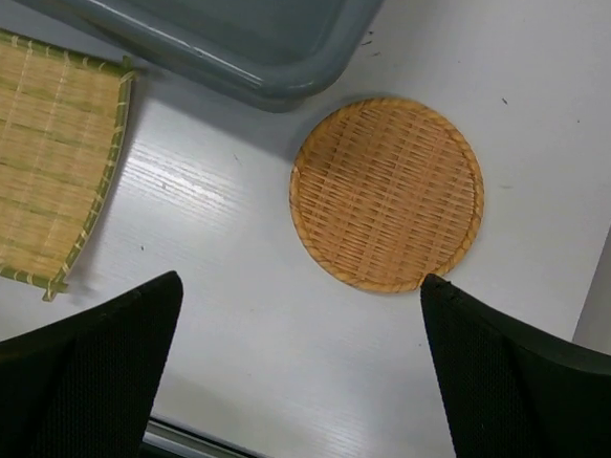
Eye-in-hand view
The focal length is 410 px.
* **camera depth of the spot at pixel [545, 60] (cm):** 40.3
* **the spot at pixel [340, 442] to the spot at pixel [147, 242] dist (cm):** 25.6
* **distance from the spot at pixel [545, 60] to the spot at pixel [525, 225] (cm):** 16.9
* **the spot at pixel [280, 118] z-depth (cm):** 39.0
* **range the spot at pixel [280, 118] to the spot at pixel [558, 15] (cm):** 30.2
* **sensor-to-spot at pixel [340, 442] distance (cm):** 37.7
